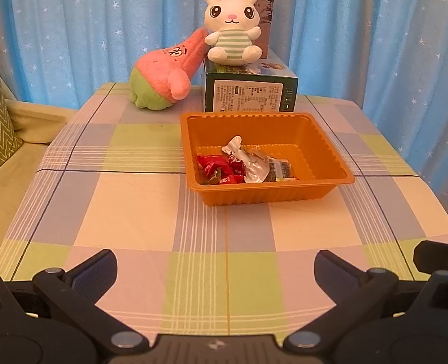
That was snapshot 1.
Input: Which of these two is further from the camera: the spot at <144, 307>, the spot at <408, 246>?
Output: The spot at <408, 246> is deeper.
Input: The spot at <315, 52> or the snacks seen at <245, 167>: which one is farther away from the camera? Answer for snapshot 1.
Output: the spot at <315, 52>
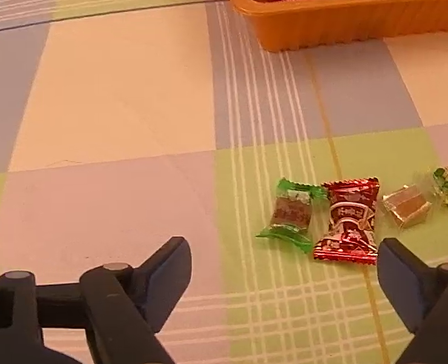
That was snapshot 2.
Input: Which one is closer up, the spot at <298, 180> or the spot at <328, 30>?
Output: The spot at <298, 180> is in front.
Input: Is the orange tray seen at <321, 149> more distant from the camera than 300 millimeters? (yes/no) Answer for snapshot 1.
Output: Yes.
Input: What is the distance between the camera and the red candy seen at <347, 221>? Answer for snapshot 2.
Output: 240 millimeters or so.
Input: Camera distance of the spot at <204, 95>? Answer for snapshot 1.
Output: It's about 668 millimeters away.
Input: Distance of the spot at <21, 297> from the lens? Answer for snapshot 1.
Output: Looks like 78 millimeters.
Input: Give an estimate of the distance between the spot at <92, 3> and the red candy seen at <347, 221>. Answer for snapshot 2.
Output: Around 317 millimeters, point to point.
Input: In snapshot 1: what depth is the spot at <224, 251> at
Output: Its depth is about 422 millimeters.
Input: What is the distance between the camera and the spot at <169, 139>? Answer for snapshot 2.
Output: 301 millimeters from the camera.
